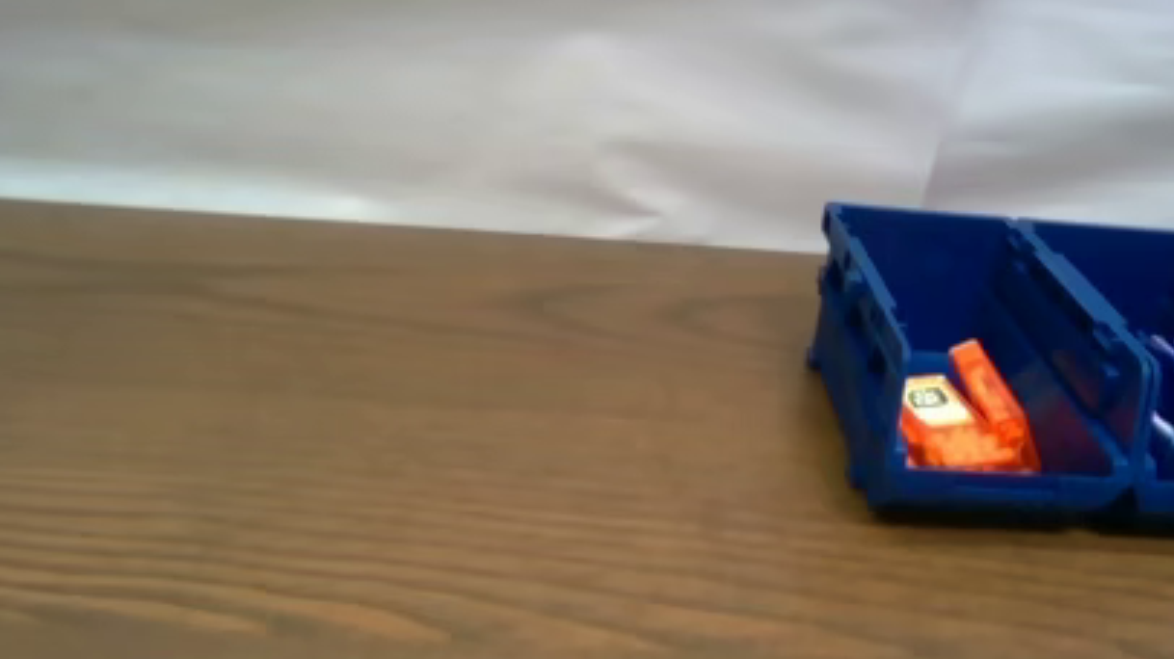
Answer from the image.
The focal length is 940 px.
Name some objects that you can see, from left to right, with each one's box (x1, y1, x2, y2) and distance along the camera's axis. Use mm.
1. blue plastic bin: [810, 205, 1151, 517]; 498 mm
2. orange snack package: [948, 338, 1041, 471]; 424 mm

